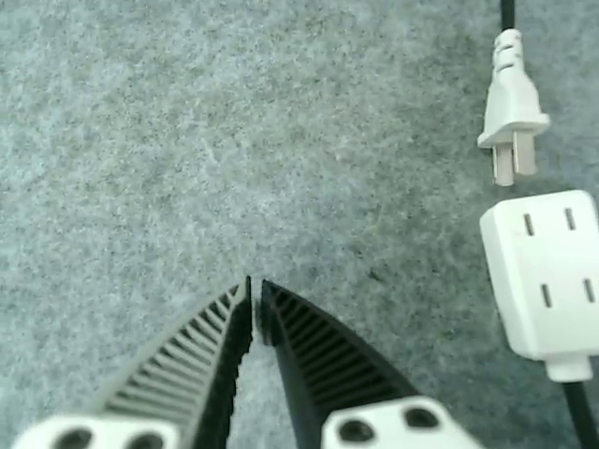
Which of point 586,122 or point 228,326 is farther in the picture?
point 586,122

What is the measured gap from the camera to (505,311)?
0.135 meters

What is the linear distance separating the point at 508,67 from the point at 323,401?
4.99 inches

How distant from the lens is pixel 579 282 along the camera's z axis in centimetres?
12.4

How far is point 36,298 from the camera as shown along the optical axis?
0.171 meters

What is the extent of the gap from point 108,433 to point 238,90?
138mm

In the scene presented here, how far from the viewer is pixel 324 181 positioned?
16.2cm

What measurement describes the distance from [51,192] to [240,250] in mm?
86

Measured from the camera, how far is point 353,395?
8.2 cm

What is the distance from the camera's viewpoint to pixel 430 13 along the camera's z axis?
0.168 m

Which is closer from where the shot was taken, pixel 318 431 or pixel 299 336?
pixel 318 431

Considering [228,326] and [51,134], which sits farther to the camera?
[51,134]

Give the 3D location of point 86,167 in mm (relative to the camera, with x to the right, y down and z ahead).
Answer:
(-88, -24, 178)

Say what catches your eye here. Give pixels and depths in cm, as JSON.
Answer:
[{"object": "white outlet block", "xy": [547, 271], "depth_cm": 12.6}, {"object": "white two-prong plug", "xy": [510, 104], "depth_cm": 13.7}]

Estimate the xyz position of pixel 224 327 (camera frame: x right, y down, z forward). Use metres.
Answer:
(-0.018, 0.025, 0.103)

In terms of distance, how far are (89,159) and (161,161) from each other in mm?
32

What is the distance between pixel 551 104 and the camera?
0.155 meters

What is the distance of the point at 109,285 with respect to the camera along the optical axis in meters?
0.168
